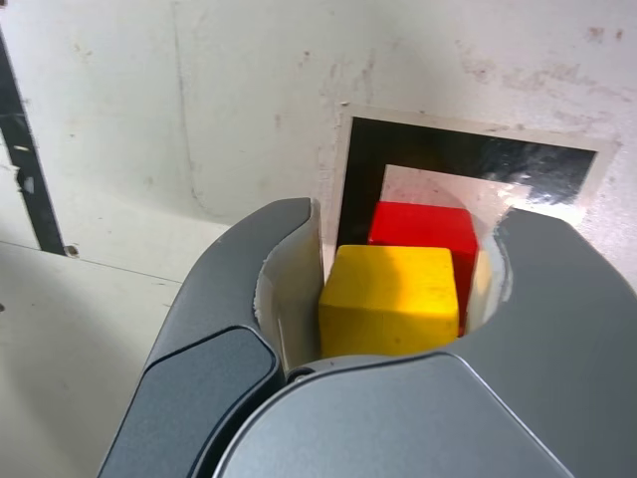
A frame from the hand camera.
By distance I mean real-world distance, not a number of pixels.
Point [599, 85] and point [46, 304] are 33.9 cm apart.
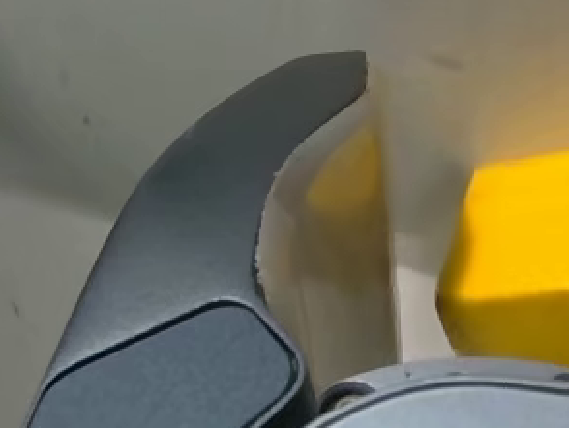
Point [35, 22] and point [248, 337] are 12.0 cm apart.
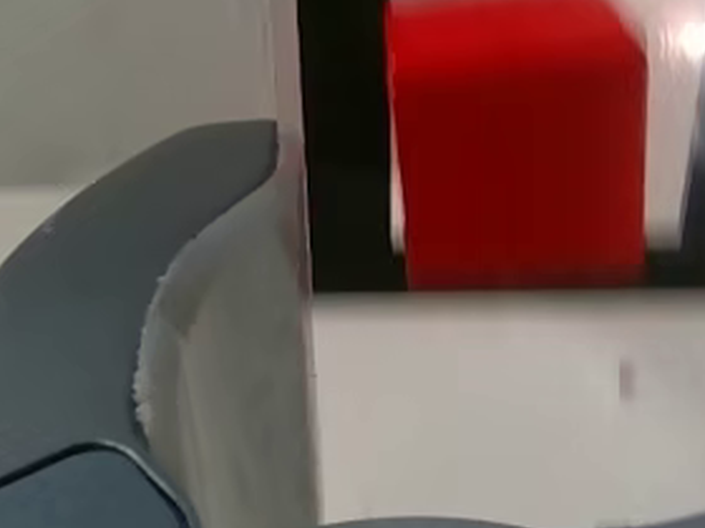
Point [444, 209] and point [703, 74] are 6.5 cm apart.
